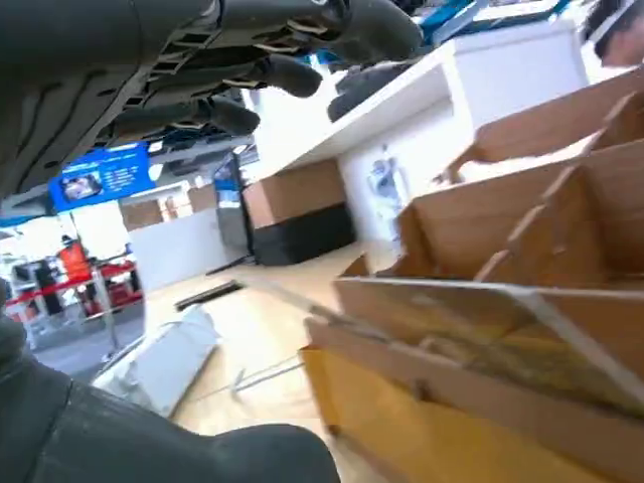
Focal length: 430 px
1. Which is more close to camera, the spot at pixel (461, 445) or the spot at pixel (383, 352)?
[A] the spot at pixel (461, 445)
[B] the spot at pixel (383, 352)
A
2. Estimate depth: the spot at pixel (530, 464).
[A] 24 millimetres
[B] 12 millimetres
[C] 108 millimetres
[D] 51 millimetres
C
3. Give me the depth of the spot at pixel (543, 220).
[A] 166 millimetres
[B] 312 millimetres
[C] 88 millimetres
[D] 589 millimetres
A
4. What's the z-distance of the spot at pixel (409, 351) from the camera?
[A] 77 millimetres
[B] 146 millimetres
B
